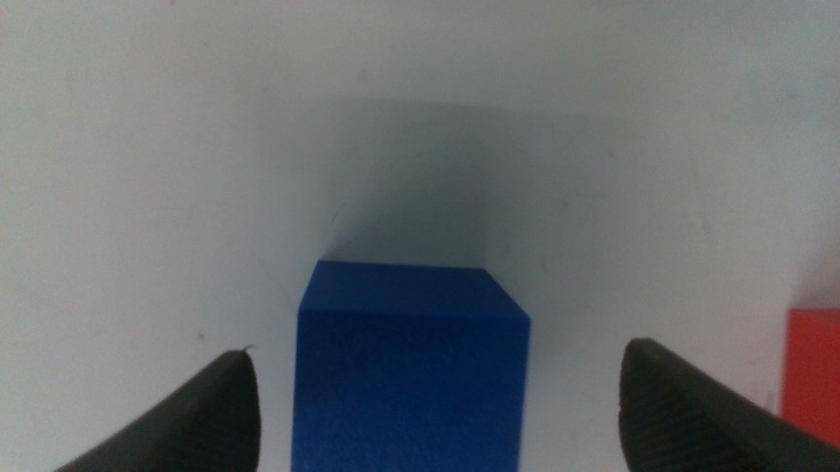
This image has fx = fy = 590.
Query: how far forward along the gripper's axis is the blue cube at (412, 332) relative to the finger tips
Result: Along the gripper's pointing direction, the blue cube at (412, 332) lies ahead of the fingertips by 0.6 centimeters.
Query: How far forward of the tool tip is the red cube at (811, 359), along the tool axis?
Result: The fingertips would come level with the red cube at (811, 359) after a forward move of 4.6 centimeters.
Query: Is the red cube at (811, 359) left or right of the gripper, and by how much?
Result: To be in line with the red cube at (811, 359), the fingertips should slide 10.9 centimeters to the right.
